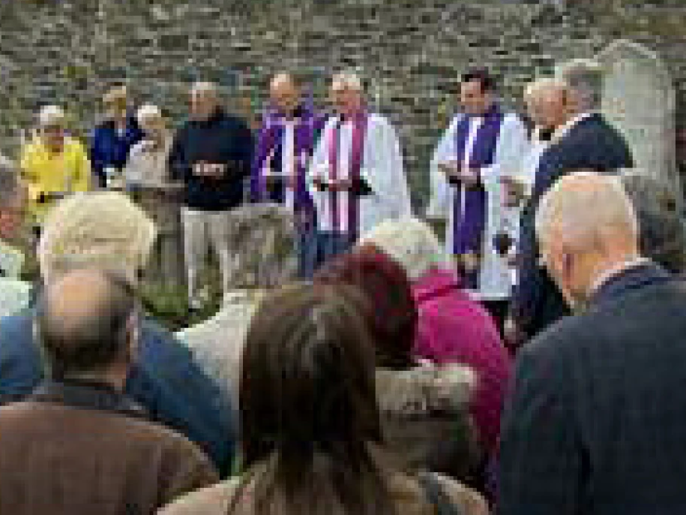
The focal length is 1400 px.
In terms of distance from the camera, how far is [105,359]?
2.82 meters

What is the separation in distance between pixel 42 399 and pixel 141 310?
0.51 metres

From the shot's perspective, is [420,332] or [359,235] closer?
[420,332]

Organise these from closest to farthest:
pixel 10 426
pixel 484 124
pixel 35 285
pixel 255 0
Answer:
pixel 10 426 → pixel 35 285 → pixel 484 124 → pixel 255 0

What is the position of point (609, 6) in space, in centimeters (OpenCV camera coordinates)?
(219, -206, 1150)

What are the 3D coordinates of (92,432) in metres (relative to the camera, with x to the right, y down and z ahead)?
(-0.49, 0.34, 2.75)

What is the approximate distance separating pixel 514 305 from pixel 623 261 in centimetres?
287

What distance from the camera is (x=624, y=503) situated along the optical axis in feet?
9.37

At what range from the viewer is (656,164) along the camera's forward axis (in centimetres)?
1108

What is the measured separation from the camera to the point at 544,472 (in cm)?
283

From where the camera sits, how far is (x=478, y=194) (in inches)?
350

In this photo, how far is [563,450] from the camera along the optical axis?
282 centimetres

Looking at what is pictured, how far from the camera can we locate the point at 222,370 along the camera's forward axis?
378cm

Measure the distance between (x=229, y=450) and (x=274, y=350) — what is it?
4.05 feet

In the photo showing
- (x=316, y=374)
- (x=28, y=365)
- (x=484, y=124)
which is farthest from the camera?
(x=484, y=124)

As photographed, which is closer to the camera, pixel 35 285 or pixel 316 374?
pixel 316 374

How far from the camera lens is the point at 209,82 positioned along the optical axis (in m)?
13.4

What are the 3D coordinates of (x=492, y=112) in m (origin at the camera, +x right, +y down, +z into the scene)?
(0.95, -0.92, 8.89)

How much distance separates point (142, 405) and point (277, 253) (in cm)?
80

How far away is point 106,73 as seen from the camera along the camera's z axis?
1440cm

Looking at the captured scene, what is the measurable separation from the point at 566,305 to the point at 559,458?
108 inches

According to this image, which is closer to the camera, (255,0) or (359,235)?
(359,235)

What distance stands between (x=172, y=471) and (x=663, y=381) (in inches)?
39.4
